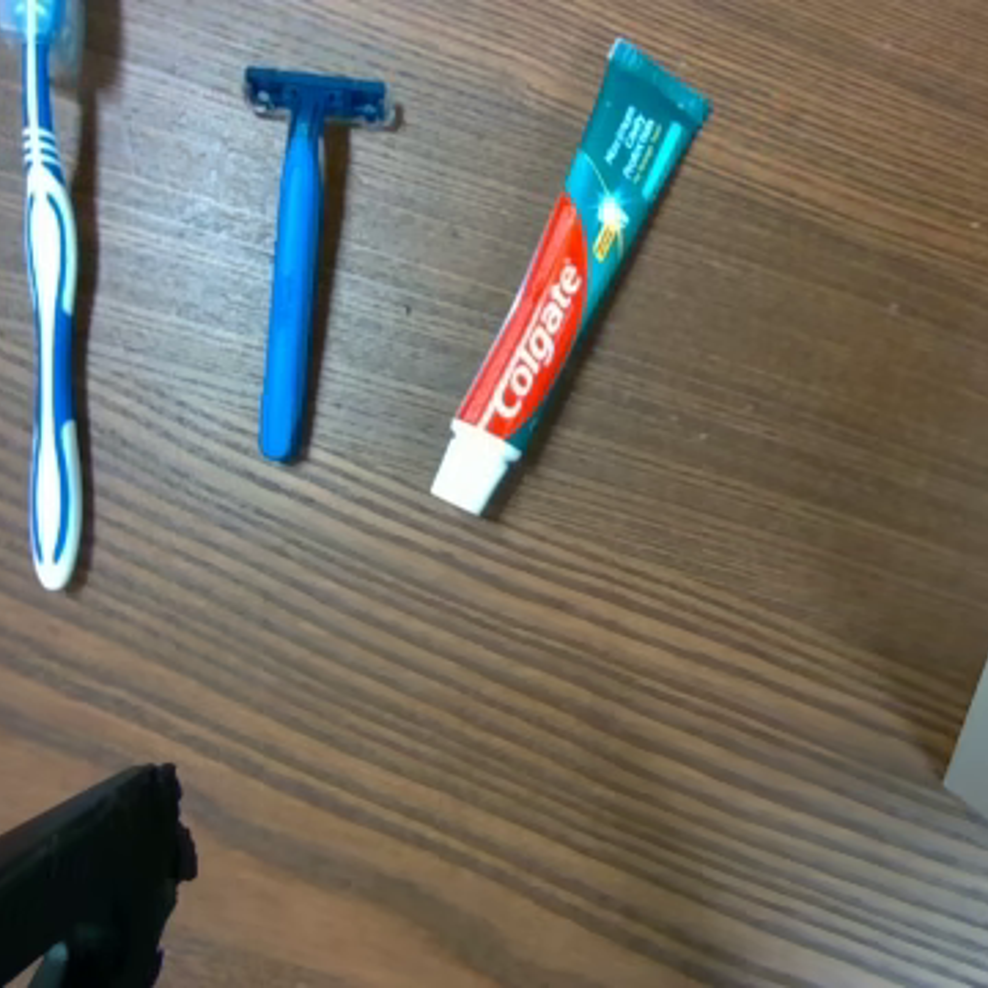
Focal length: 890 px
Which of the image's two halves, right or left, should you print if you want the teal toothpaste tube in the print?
right
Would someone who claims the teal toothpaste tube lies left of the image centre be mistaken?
yes
